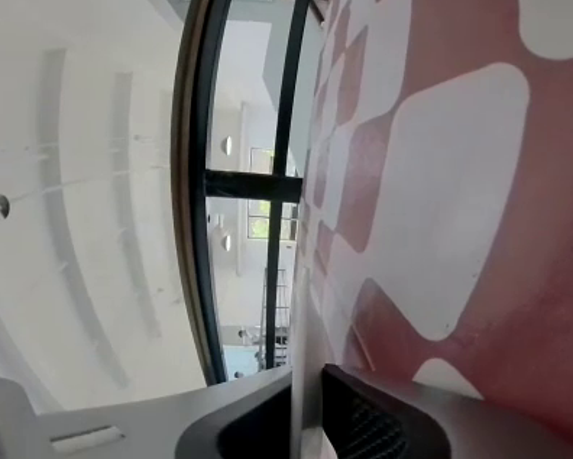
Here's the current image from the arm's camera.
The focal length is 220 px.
[INFO] the point at (303, 222) camera distance: 37.3 cm
[INFO] more distant: the point at (381, 136) or the point at (268, 70): the point at (268, 70)
[INFO] the point at (450, 199) distance to camera: 5.8 cm
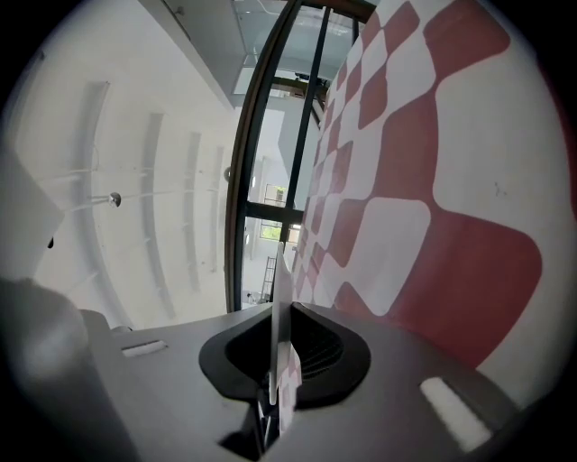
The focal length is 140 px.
[INFO] the point at (362, 216) camera distance: 13.2 cm
[INFO] more distant: the point at (288, 208) or the point at (319, 296): the point at (288, 208)
[INFO] the point at (238, 152) distance to camera: 42.5 cm
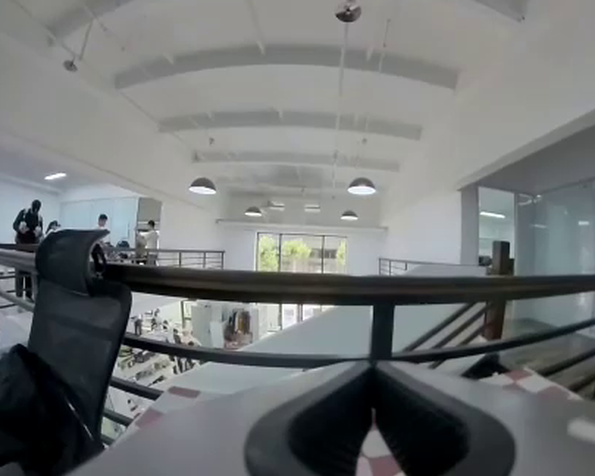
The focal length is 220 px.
[INFO] the point at (517, 134) camera distance: 132.0 cm
[INFO] more distant: the point at (497, 338) or the point at (357, 62): the point at (357, 62)
[INFO] the point at (321, 243) distance to camera: 558.4 cm
